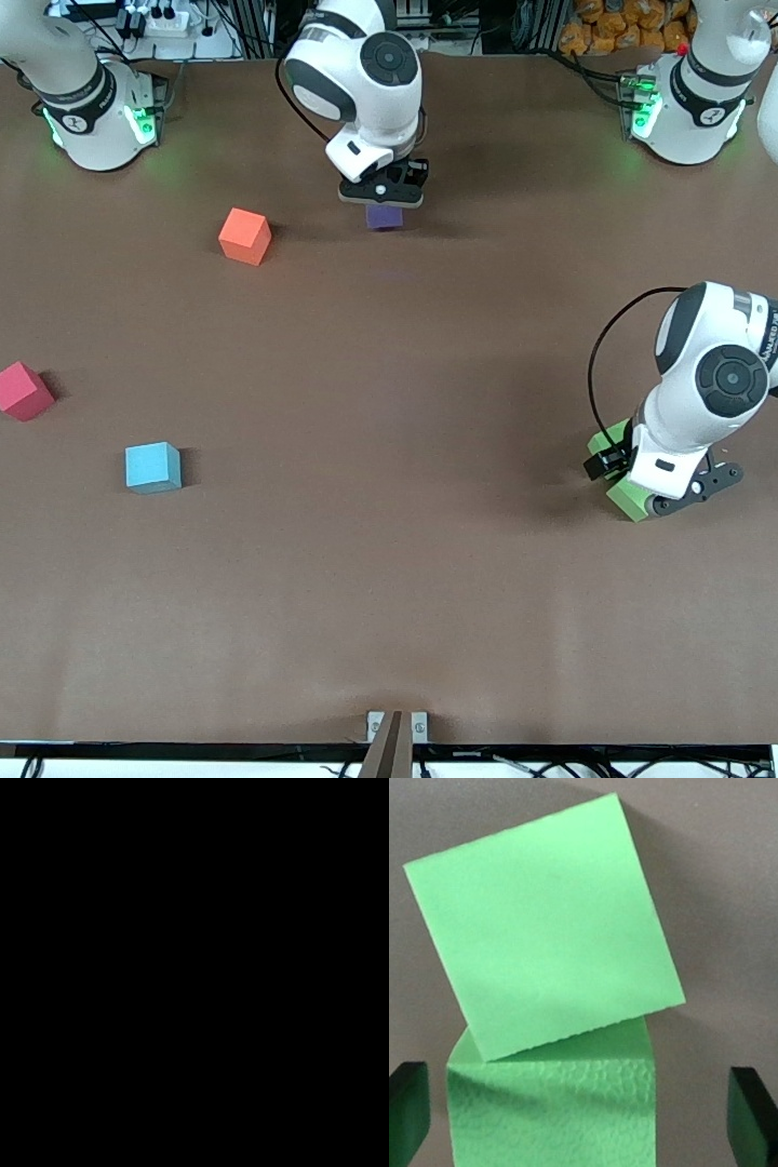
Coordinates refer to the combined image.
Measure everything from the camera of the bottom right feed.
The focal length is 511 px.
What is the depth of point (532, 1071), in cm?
14.0
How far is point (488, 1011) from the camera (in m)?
0.138
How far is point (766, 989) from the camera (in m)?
0.200
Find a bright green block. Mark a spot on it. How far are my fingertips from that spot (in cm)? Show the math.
Where the fingertips would meet: pixel (579, 1091), depth ~ 16.4 cm
Bright green block: pixel (561, 1130), depth ~ 14.3 cm
Forward = object depth - fingertip depth = 14.3 - 16.4 = -2.1 cm
Right of the fingertips ~ -0.4 cm
Down from the fingertips ~ 0.3 cm
Total distance = sqrt(forward**2 + right**2 + down**2) = sqrt((-2.1)**2 + (-0.4)**2 + 0.3**2) = 2.2 cm
